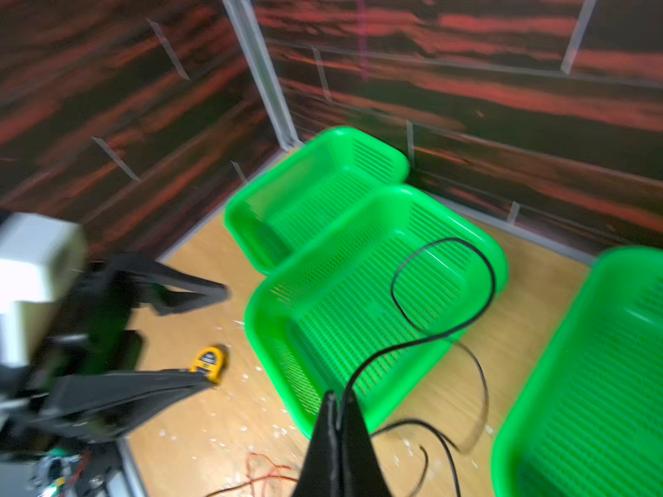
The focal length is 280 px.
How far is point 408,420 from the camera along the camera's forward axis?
15.92 inches

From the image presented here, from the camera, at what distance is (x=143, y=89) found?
61.7 centimetres

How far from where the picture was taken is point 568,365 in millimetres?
374

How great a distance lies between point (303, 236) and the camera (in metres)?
0.655

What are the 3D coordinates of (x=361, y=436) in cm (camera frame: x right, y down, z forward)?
(0.8, 4.6, 7.4)

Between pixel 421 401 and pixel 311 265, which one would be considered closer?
pixel 421 401

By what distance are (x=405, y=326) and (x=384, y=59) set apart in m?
0.450

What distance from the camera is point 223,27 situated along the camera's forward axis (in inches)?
26.69

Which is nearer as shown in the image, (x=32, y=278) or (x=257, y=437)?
(x=32, y=278)

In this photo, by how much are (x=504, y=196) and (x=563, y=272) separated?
0.156 m

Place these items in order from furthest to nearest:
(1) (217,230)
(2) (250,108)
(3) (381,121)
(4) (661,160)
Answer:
(2) (250,108)
(1) (217,230)
(3) (381,121)
(4) (661,160)

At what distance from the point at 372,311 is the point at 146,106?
657 mm

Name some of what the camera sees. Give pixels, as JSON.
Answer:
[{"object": "thin black cable", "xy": [456, 240]}]

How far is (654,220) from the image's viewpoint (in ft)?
1.260

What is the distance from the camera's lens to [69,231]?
139 millimetres

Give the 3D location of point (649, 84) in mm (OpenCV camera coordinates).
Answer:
(351, -169, 302)

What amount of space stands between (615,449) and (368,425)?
0.976 ft

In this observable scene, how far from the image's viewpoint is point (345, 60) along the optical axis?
0.570m
